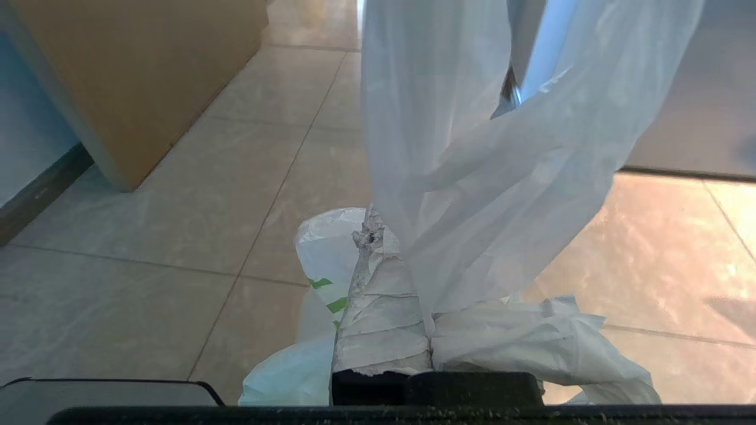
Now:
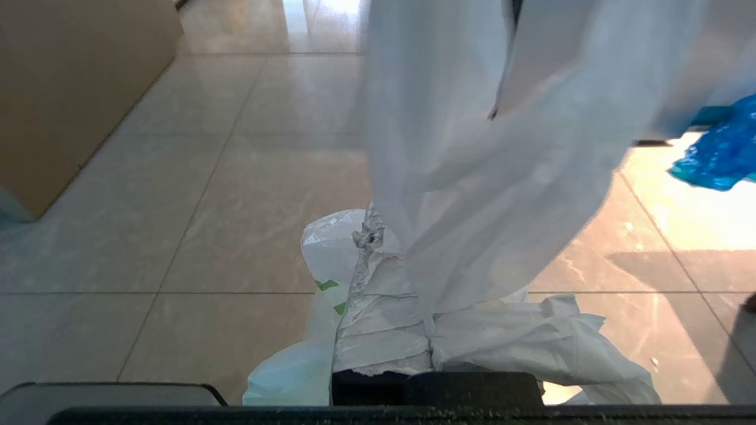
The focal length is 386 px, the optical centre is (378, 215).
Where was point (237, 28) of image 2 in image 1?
[318, 22]
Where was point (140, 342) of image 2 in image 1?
[220, 322]
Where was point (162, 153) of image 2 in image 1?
[246, 139]
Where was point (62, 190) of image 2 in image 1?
[154, 165]
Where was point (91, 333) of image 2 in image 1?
[176, 307]
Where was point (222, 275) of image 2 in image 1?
[300, 266]
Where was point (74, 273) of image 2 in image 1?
[162, 246]
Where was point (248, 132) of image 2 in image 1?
[327, 126]
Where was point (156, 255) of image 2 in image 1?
[238, 238]
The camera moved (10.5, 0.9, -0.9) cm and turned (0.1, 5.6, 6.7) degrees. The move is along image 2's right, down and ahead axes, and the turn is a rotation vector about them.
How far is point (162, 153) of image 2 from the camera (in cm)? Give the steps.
In image 1: (246, 139)
Lens distortion: small
Without the rotation = (246, 139) rotated by (-0.1, -5.6, -6.7) degrees = (194, 155)
Shift in x = 194 - 162 = 32 px
Pixels from centre = 194 - 378 = -184 px
Depth = (focal length × move right - pixels from centre × move ahead) / shift = (386 × 10.5 - (-184) × (-0.9)) / 32 = (4053 - 165.6) / 32 = 3887.4 / 32 = 121.5 cm
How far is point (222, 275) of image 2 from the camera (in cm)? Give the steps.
In image 1: (300, 266)
Lens distortion: small
Without the rotation = (300, 266) rotated by (-0.1, -5.6, -6.7) degrees = (267, 279)
Shift in x = 267 - 222 = 45 px
Pixels from centre = 267 - 378 = -111 px
Depth = (focal length × move right - pixels from centre × move ahead) / shift = (386 × 10.5 - (-111) × (-0.9)) / 45 = (4053 - 99.9) / 45 = 3953.1 / 45 = 87.8 cm
